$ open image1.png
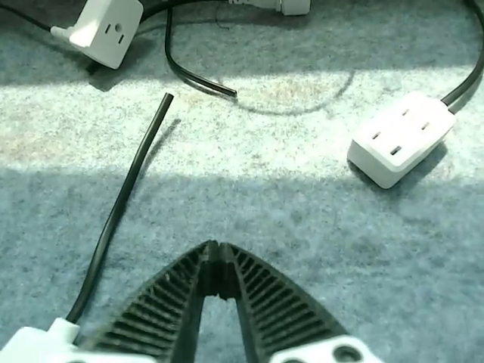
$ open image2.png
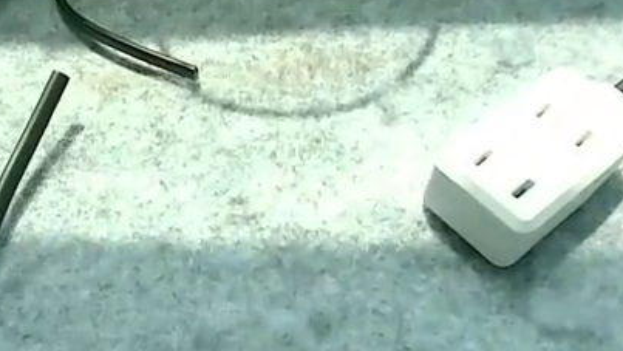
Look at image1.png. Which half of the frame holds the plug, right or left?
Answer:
right
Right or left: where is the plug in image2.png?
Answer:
right
